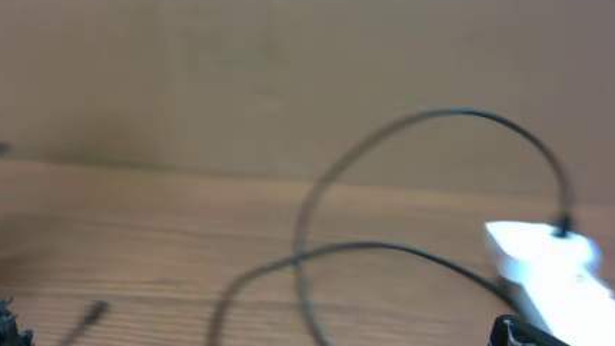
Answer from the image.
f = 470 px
Input: What's the z-distance of the plain tan wall @ (238, 27) from the camera in centimeters? No need to be exact. Number only.
Output: 59
Input: Less than 81 centimeters from the camera: is that where the surface at (348, 120) is?
Output: yes
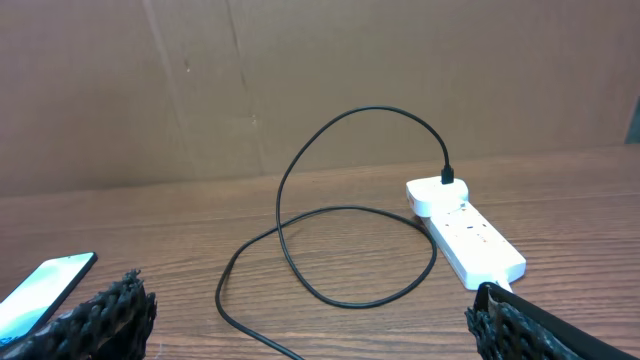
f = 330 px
Input: What's the z-distance of the surface at (230, 328) from the camera in centimeters? No need to be exact. Number only.
Output: 32
Input: Less than 20 centimeters from the camera: is that where the surface at (95, 263) is?
Output: no
